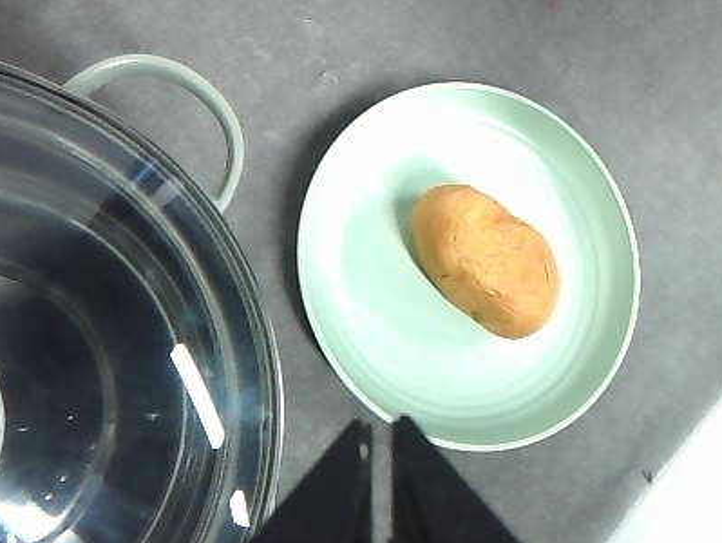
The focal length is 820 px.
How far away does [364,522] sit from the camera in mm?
103

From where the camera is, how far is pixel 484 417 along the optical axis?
0.459 meters

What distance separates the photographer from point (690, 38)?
0.546m

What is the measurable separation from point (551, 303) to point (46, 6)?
1.009 ft

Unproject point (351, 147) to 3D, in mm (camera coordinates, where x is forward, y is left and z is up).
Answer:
(448, 5, 68)

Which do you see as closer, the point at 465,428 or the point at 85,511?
the point at 85,511

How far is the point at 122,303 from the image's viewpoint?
0.370 meters

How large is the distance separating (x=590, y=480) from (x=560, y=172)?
182 mm

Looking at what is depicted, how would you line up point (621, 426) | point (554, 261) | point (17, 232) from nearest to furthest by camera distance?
point (17, 232), point (554, 261), point (621, 426)

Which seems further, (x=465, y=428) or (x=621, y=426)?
(x=621, y=426)

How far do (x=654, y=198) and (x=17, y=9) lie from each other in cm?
38.4

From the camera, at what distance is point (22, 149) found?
0.297 m

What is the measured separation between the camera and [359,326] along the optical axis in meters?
0.450

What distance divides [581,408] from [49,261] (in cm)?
28.3

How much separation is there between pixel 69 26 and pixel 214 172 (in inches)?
4.17

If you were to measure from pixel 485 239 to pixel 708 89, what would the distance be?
22.8cm

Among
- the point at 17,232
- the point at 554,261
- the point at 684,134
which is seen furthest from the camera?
the point at 684,134

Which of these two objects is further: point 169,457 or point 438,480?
point 169,457

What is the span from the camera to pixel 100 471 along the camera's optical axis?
0.368 metres

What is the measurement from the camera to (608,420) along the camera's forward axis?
1.587 feet

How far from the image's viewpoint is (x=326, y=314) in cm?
43.8

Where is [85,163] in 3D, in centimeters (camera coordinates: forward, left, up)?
(29.7, 9.8, 3.9)

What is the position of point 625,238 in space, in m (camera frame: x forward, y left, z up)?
(0.484, -0.157, 0.020)
